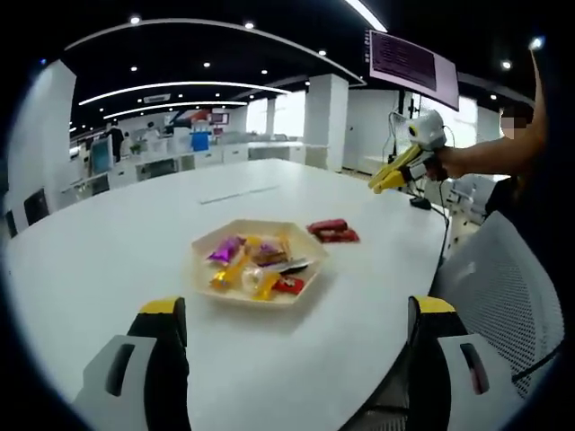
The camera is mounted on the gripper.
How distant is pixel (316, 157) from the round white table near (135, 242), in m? approx 4.09 m
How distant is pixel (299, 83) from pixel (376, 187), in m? approx 5.82 m
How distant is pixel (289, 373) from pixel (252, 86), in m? approx 6.29 m
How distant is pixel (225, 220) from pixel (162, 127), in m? approx 6.89 m
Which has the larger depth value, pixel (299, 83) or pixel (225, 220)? Pixel (299, 83).
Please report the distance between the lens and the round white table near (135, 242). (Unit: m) 0.30 m or so.
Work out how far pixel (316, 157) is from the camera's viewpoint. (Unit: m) About 4.06 m.
